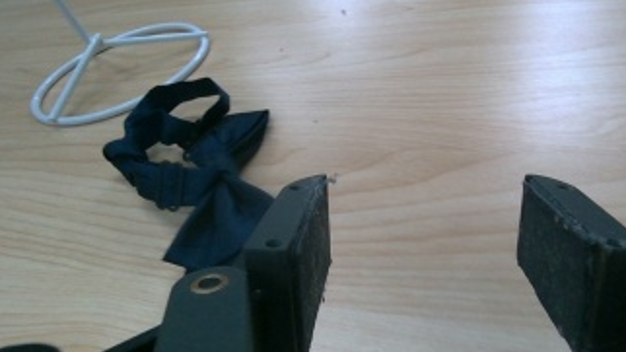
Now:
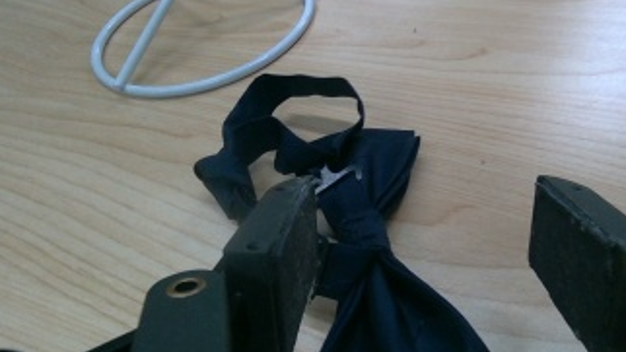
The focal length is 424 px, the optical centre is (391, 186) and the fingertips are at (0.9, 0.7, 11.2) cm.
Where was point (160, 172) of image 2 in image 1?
[84, 169]
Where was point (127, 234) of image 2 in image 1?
[56, 210]
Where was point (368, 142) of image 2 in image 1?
[232, 120]
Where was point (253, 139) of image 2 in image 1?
[148, 128]
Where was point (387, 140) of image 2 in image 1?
[248, 118]
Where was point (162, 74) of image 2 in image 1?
[88, 108]
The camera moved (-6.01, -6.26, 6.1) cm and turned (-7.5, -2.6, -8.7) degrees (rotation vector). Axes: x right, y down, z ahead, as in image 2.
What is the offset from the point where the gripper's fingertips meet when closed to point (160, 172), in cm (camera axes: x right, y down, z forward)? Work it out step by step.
Match in image 1: (84, 169)
Lens distortion: small
Without the rotation = (84, 169) rotated by (7.5, 2.6, 8.7) degrees = (117, 70)
Parallax in y = 70 − 172 = -102 px
Pixels from centre = 70 − 186 = -116 px
Depth = (focal length × move down − pixels from centre × move ahead) ÷ parallax = (424 × (-6.26) − (-116) × 6.1) ÷ (-102) = (-2654.24 − (-707.6)) ÷ (-102) = -1946.64 ÷ (-102) = 19.1 cm
Right of the camera = (x − centre x) × depth ÷ focal length = (160 − 391) × 19.1 ÷ 424 = -10.4 cm
Down from the camera = (y − centre y) × depth ÷ focal length = (172 − 186) × 19.1 ÷ 424 = -0.6 cm
Offset = (right, down, depth) − fingertips = (-10.4, -0.6, 19.1) − (0.9, 0.7, 11.2) = (-11.3, -1.3, 7.9) cm
Would the fingertips close on that exact spot? no
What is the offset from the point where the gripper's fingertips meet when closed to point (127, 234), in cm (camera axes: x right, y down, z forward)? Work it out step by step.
Match in image 1: (56, 210)
Lens distortion: small
Without the rotation = (56, 210) rotated by (7.5, 2.6, 8.7) degrees = (88, 106)
Parallax in y = 106 − 234 = -128 px
Pixels from centre = 106 − 186 = -80 px
Depth = (focal length × move down − pixels from centre × move ahead) ÷ parallax = (424 × (-6.26) − (-80) × 6.1) ÷ (-128) = (-2654.24 − (-488)) ÷ (-128) = -2166.24 ÷ (-128) = 16.9 cm
Right of the camera = (x − centre x) × depth ÷ focal length = (127 − 391) × 16.9 ÷ 424 = -10.5 cm
Down from the camera = (y − centre y) × depth ÷ focal length = (234 − 186) × 16.9 ÷ 424 = 1.9 cm
Offset = (right, down, depth) − fingertips = (-10.5, 1.9, 16.9) − (0.9, 0.7, 11.2) = (-11.4, 1.2, 5.7) cm
Would the fingertips close on that exact spot? no
